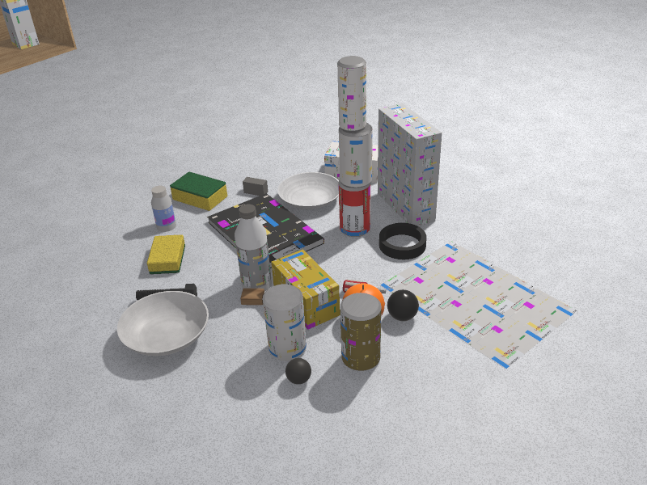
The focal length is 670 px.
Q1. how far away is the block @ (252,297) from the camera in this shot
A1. 4.1 feet.

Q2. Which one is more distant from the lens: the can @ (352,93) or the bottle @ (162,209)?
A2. The bottle.

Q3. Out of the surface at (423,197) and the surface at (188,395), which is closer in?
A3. The surface at (188,395).

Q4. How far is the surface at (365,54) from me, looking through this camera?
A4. 7.5 feet.

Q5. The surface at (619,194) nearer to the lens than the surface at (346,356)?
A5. No.

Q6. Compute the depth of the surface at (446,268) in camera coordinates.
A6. 4.4 feet.

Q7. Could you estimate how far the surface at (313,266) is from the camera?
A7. 4.1 feet.

